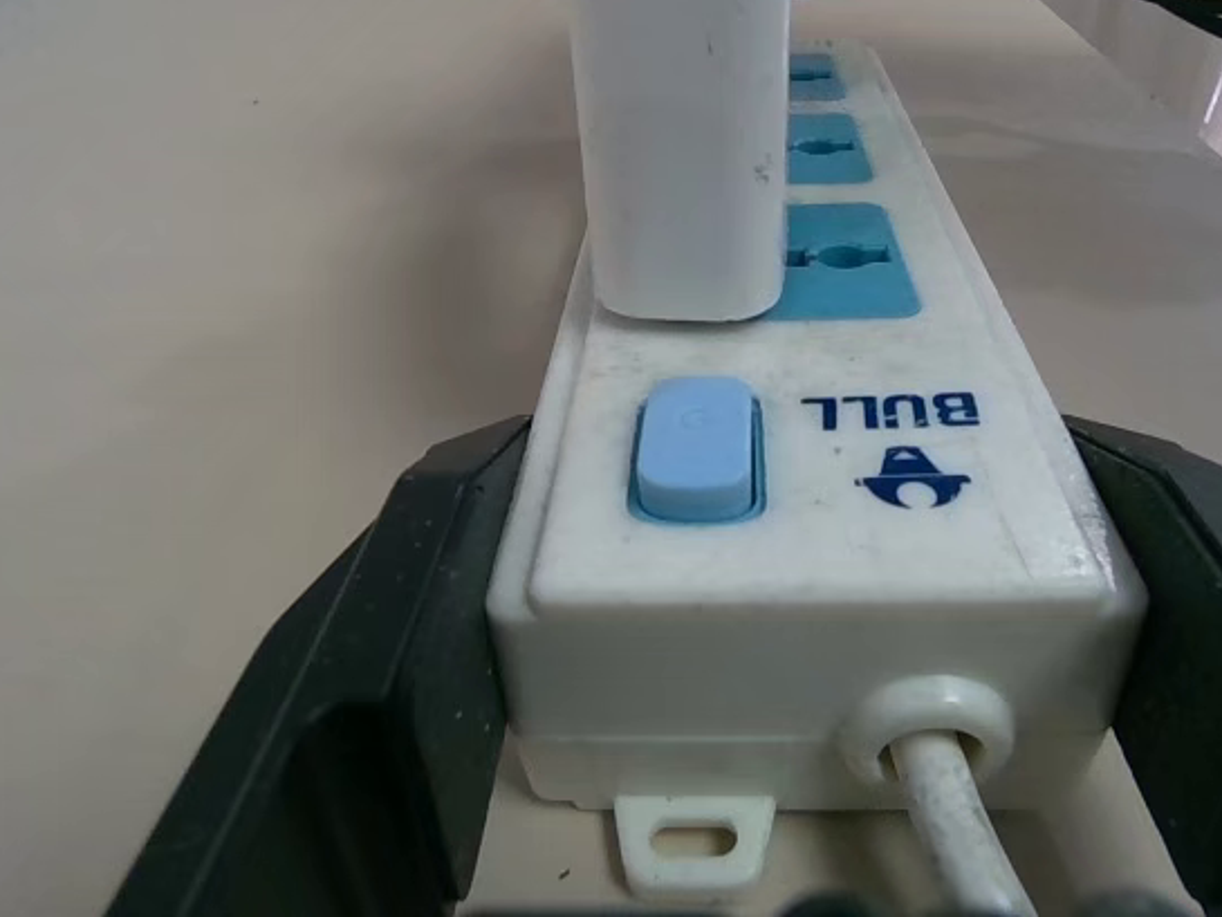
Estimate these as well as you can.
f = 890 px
### what depth is the charger at (680, 86) at
A) 9 cm
B) 5 cm
C) 3 cm
D) 15 cm
A

### I'd like to know the width of the blue switch at (693, 449). (Unit: cm) Round it.
1 cm

### Camera distance of the blue switch at (693, 449)?
A) 5 cm
B) 8 cm
C) 14 cm
D) 3 cm
B

### What is the direct line distance between the blue switch at (693, 449) and the charger at (680, 86)?
A) 4 cm
B) 8 cm
A

